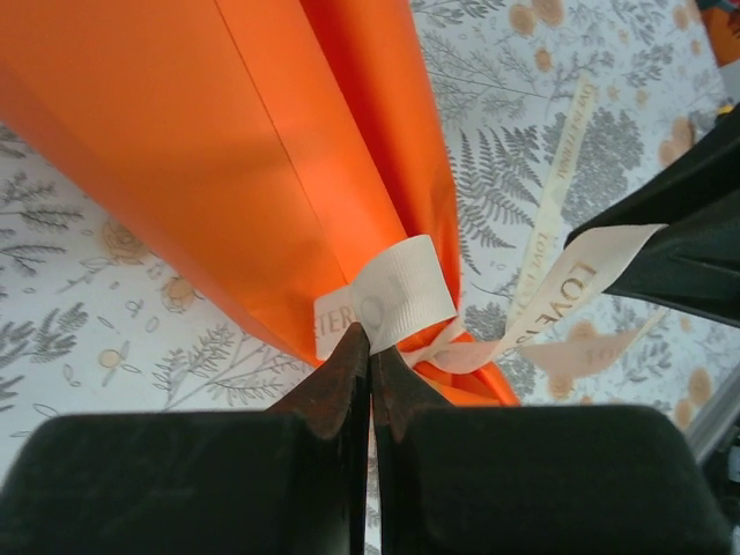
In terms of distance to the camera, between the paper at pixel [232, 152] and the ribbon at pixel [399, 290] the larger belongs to the paper.
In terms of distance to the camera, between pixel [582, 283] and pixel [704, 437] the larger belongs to pixel [704, 437].
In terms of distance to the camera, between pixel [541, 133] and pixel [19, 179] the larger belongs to pixel [541, 133].
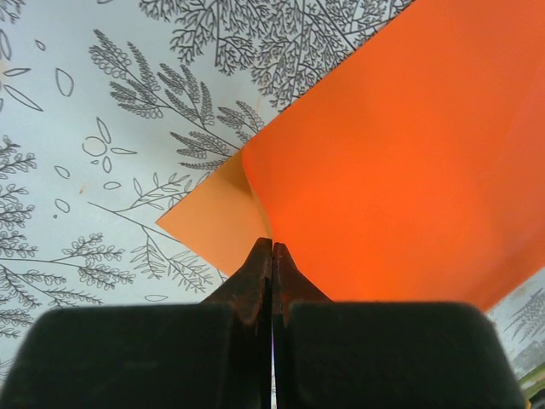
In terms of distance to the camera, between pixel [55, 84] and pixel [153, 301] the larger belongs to pixel [153, 301].
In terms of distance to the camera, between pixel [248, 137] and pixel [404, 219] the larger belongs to pixel [404, 219].
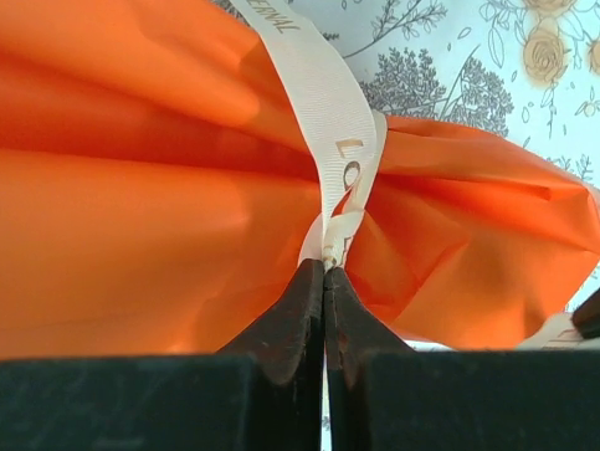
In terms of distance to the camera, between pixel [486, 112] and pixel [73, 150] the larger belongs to pixel [486, 112].
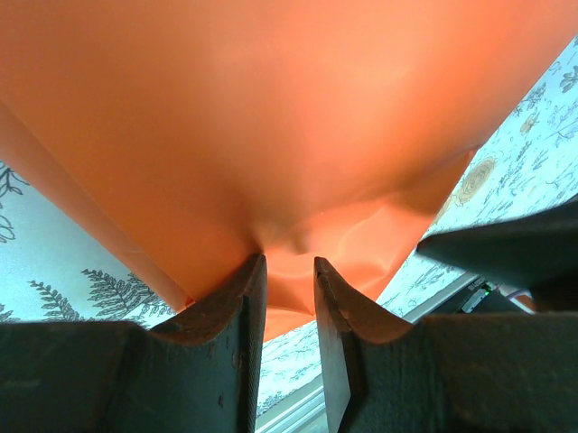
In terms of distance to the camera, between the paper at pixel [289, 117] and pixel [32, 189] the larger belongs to the paper at pixel [289, 117].
